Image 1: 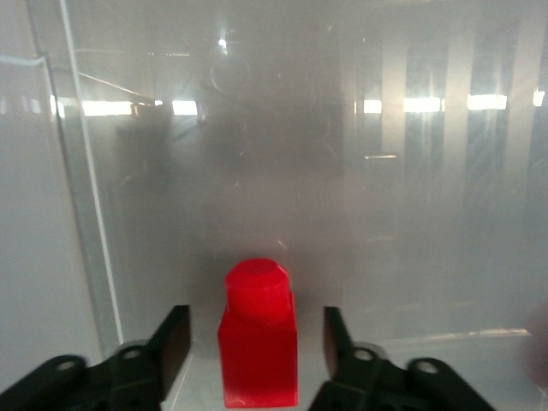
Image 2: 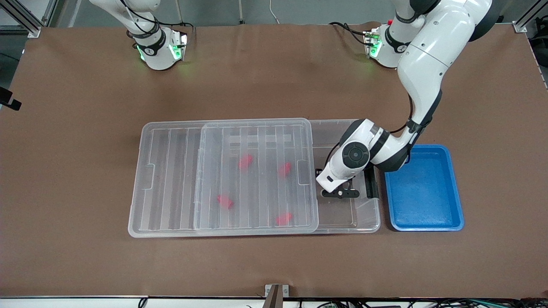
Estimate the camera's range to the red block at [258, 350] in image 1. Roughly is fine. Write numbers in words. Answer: Thirteen centimetres.
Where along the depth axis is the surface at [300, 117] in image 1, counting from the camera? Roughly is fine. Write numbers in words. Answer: Fourteen centimetres.
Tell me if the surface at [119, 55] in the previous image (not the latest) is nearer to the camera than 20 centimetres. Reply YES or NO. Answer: YES.
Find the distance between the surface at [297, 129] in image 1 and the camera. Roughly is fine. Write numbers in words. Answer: Fourteen centimetres.
